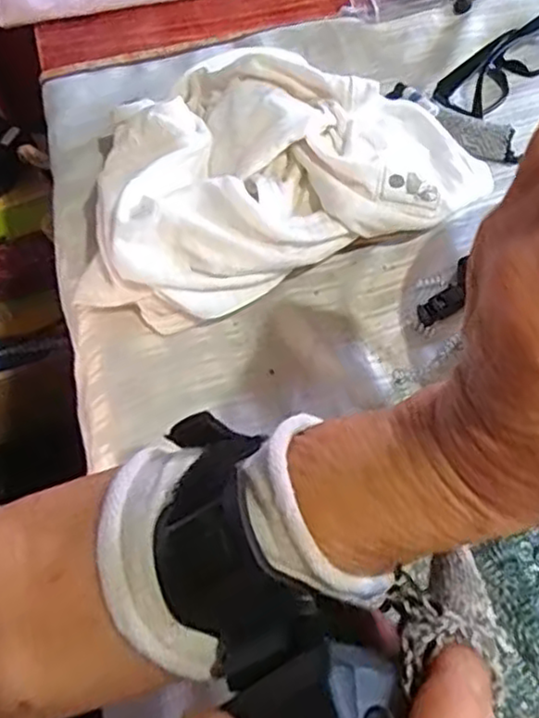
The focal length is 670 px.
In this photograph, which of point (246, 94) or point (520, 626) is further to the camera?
point (246, 94)

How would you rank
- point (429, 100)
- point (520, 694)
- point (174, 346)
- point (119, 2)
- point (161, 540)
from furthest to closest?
point (119, 2), point (429, 100), point (174, 346), point (520, 694), point (161, 540)

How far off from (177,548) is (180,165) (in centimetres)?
22.5

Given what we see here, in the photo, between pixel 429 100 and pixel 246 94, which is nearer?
pixel 246 94

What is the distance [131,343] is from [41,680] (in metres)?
0.162

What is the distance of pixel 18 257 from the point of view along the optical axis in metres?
0.741

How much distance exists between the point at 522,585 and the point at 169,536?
0.160m

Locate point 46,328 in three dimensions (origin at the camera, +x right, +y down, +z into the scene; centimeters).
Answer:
(-24.1, -4.4, 79.5)

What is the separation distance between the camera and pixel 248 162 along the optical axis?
1.193ft

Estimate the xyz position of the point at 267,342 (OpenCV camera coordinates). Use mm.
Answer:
(0, -12, 369)

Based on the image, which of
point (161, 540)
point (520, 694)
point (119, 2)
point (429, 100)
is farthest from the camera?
point (119, 2)

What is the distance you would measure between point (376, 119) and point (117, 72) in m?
0.215

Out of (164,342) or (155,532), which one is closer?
(155,532)

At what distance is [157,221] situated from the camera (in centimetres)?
33.9

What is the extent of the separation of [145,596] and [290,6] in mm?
462

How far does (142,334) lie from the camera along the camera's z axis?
1.204 ft

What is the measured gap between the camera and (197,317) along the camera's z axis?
0.361 metres

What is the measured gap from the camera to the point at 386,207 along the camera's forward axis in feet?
1.159

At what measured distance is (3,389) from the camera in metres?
0.706

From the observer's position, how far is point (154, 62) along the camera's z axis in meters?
0.487

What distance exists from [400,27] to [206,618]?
0.421 m

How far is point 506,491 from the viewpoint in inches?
7.27

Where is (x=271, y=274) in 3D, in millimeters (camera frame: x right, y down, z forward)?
(2, -46, 356)
